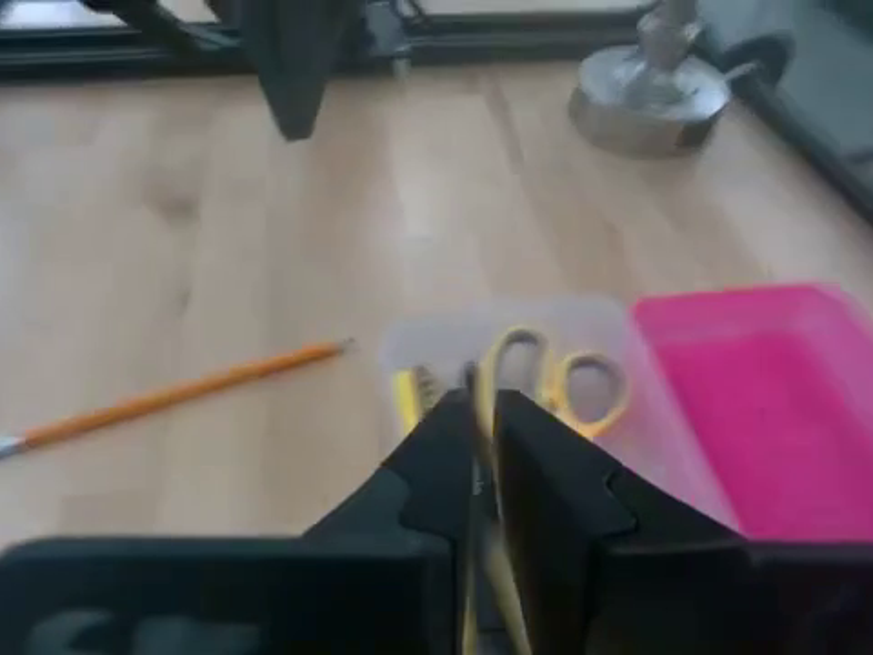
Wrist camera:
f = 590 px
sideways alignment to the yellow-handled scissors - Right 4.8 cm.
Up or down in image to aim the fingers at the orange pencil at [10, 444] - Down.
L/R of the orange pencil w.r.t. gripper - Left.
